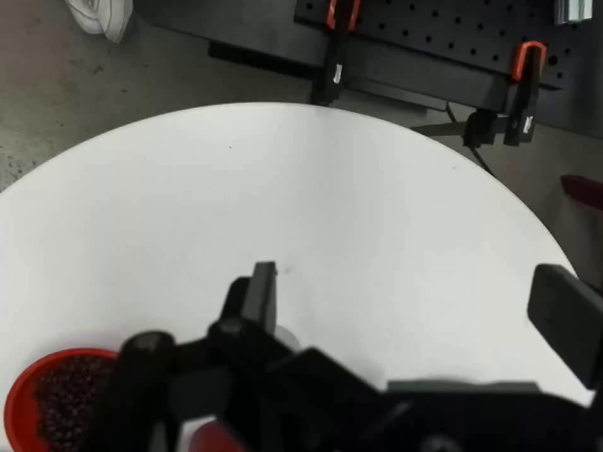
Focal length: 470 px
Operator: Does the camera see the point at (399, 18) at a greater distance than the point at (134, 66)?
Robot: No.
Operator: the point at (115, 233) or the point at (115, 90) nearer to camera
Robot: The point at (115, 233).
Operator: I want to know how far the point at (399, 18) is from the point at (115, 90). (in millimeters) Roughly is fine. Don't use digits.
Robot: Eight hundred seventy-one millimetres.
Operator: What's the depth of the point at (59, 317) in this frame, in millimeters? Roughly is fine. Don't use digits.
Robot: Five hundred nineteen millimetres.
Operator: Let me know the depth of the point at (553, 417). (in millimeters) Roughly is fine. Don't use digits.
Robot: Eighty-eight millimetres.
